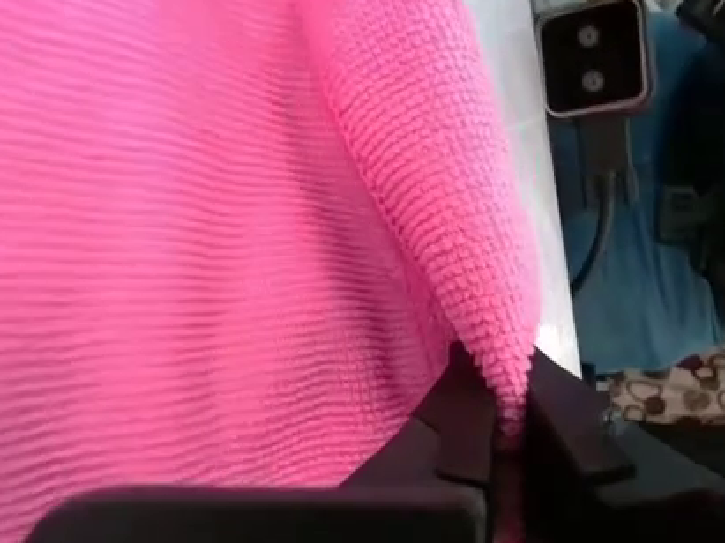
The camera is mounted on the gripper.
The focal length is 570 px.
which of point [193, 342] and point [441, 478] does the camera see from farther away
A. point [193, 342]
B. point [441, 478]
A
What is the distance between the camera and the towel near [485, 348]?
A. 2.0in
B. 3.5in
B
Point [207, 334] and point [609, 418]: which of them is farther from the lens?
A. point [207, 334]
B. point [609, 418]
A
From the camera, how far is point [468, 346]?
A. 2.0in
B. 3.5in
B
Could you check if point [450, 431] is closer to the camera than 6in?
A. No
B. Yes
B
Give the depth of point [418, 441] relative to the camera.
A. 2.7in
B. 1.9in
A
Any idea how far point [418, 441] is from the towel near [485, 348]?
1.0in.
